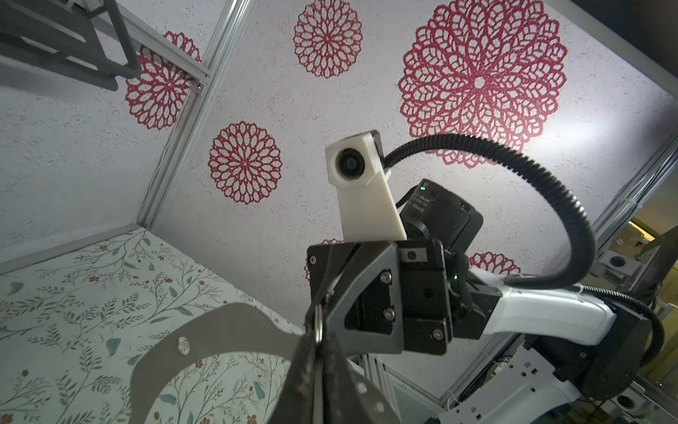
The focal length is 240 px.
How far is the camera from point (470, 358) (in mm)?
709

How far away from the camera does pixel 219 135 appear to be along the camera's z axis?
2.150 ft

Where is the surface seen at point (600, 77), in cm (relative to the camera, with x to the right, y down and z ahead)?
(65.8, -28.8, 55.4)

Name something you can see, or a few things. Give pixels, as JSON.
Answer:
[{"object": "keyring", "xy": [319, 325]}]

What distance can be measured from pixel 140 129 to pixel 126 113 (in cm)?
5.4

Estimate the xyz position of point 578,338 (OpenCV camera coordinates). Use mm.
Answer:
(321, 148, 292)

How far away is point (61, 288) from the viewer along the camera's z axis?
15.79 inches

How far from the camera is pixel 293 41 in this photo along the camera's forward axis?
23.60 inches

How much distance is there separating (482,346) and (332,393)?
863 millimetres

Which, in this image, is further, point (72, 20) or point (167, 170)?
point (167, 170)

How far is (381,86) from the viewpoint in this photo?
0.60 metres

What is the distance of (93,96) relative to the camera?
41.1 cm

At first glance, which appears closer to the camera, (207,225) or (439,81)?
(439,81)

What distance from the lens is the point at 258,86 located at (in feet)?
2.05

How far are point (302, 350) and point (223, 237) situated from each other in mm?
683

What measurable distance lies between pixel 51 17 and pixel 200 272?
19.85 inches

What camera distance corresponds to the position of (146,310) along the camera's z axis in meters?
0.45
